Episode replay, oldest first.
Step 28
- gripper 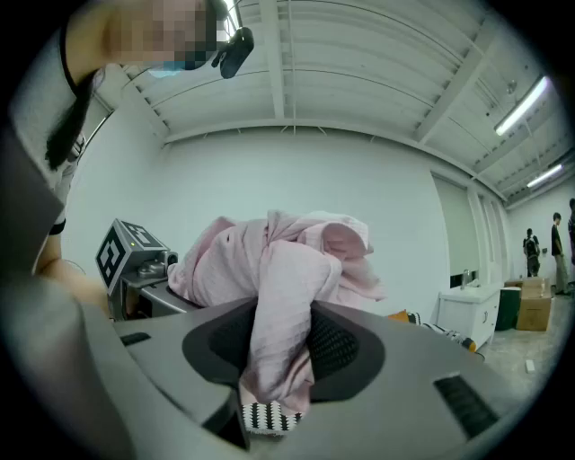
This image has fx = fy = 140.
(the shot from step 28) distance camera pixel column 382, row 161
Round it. It's about 129 cm away.
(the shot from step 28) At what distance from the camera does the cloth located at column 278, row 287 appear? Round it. Roughly 9 cm.
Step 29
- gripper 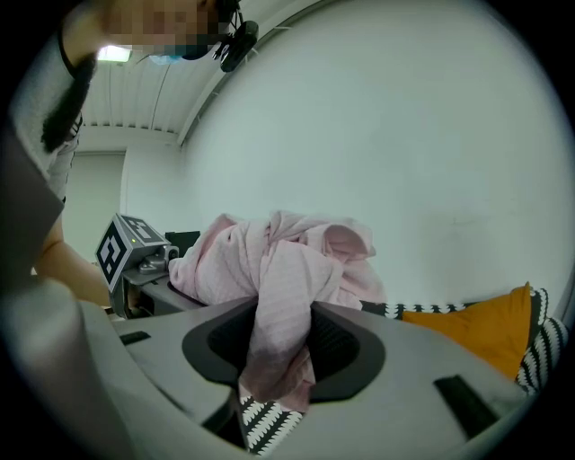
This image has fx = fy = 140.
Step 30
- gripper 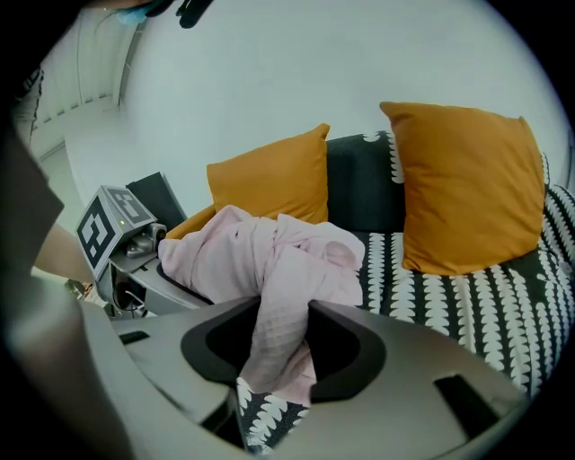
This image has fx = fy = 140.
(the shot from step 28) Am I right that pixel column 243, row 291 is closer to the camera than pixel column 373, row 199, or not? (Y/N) Y
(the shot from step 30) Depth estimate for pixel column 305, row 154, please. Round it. 27 cm or so.
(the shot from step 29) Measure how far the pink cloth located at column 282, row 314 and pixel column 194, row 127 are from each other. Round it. About 255 cm apart.
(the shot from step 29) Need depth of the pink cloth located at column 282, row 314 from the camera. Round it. Approximately 8 cm.
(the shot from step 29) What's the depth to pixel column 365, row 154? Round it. Depth: 39 cm.
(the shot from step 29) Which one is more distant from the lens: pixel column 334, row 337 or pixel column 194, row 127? Pixel column 194, row 127 is further away.
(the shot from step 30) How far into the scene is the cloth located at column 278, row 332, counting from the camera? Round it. Around 8 cm.
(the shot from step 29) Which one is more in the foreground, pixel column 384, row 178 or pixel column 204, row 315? Closer: pixel column 204, row 315
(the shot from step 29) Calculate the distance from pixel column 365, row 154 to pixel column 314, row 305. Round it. Somewhere around 49 cm.
